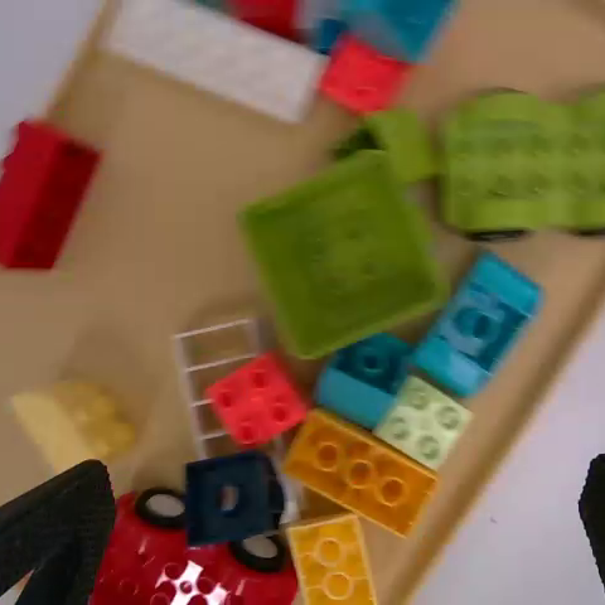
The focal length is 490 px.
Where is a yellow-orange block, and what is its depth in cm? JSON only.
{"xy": [332, 562], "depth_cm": 22.3}
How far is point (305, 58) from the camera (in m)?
0.217
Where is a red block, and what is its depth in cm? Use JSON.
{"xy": [35, 194], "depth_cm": 21.0}
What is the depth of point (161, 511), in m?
0.233
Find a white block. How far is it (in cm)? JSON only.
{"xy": [216, 58], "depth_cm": 22.1}
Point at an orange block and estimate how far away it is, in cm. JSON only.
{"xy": [361, 472], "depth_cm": 22.0}
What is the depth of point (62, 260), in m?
0.244
